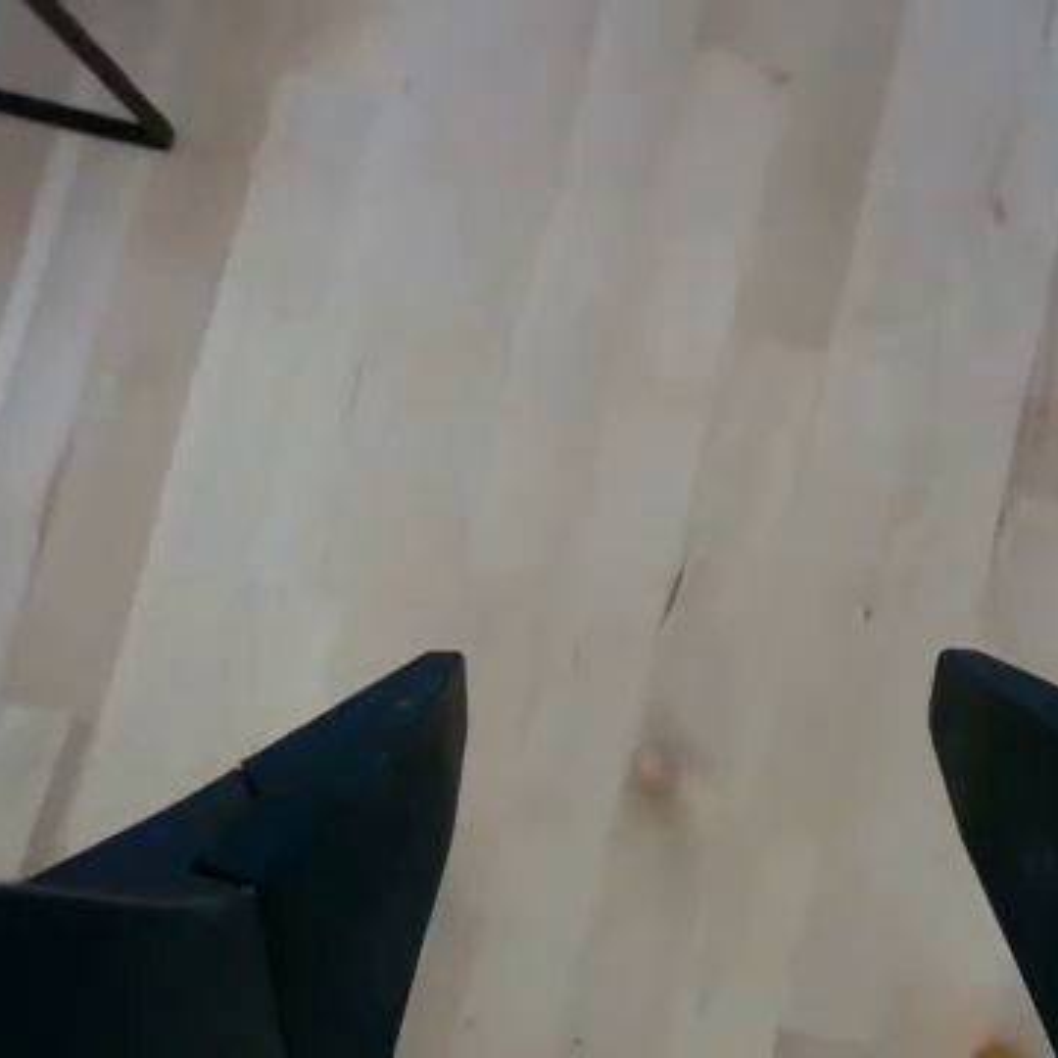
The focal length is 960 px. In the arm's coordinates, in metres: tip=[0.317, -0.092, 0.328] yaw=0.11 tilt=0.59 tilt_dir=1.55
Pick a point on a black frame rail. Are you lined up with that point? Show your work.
Black frame rail: at (145, 130)
Spot straight below the gripper: (567, 749)
Gap right in the picture ≈ -0.198 m
Gap up in the picture ≈ 0.279 m
Picture right, in the arm's axes = (cos(yaw), sin(yaw)) = (cos(0.11), sin(0.11)) = (0.994, 0.110)
Picture up, in the arm's axes = (-sin(yaw), cos(yaw)) = (-0.110, 0.994)
Move = gap right × picture right + gap up × picture up = -0.198 × (0.994, 0.110) + 0.279 × (-0.110, 0.994) = (-0.228, 0.256) m
Target = tip + move = (0.317, -0.092) + (-0.228, 0.256) = (0.089, 0.164) m
Distance to move = √((-0.228)² + 0.256²) = 0.343 m
Lined up (within 0.02 m)? 0.343 ≥ 0.02, so no
